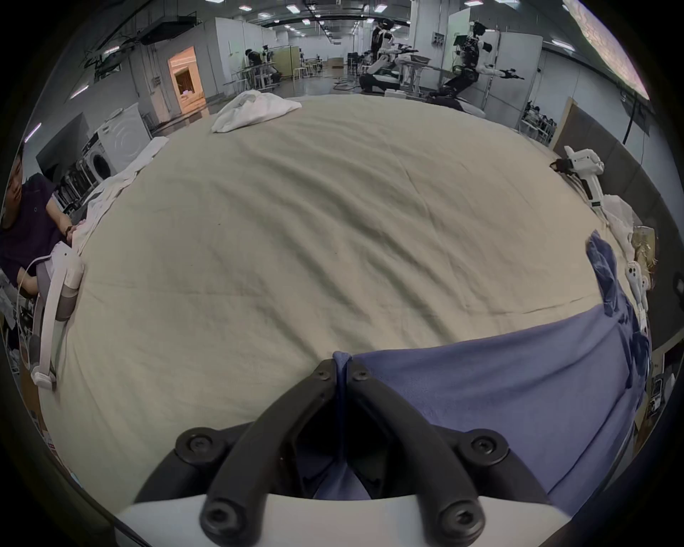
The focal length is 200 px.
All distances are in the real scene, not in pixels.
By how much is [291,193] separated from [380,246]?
10.9 cm

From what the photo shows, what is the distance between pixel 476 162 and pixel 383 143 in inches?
6.57

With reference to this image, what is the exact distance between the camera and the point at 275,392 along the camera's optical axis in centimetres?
10.2

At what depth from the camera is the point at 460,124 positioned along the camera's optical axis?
399 millimetres

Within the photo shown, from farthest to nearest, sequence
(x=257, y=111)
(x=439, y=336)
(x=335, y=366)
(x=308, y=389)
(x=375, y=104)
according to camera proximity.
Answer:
(x=375, y=104), (x=257, y=111), (x=439, y=336), (x=335, y=366), (x=308, y=389)

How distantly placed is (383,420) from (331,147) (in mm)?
306

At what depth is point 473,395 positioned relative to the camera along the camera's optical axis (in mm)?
110

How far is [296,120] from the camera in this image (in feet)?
1.12

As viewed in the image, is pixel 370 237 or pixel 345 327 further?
pixel 370 237

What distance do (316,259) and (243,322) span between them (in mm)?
70

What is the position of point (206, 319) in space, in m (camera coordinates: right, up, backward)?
(-0.100, -0.034, -0.124)

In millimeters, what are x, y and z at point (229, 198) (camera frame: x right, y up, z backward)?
(-126, 84, -193)

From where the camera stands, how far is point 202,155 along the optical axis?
0.28 metres

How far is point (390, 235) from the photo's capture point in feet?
0.53

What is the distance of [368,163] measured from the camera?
227 millimetres

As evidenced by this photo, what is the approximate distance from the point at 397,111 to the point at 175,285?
1.901 feet

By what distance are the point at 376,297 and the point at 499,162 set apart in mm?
406

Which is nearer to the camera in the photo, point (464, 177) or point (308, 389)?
point (308, 389)

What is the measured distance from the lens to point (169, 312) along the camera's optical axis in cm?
12.5

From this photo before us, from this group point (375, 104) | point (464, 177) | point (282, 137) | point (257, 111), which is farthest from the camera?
point (375, 104)

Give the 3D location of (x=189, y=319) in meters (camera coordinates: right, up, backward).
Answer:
(-0.116, -0.035, -0.123)

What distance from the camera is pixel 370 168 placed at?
220 mm

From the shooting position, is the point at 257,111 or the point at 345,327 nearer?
the point at 345,327
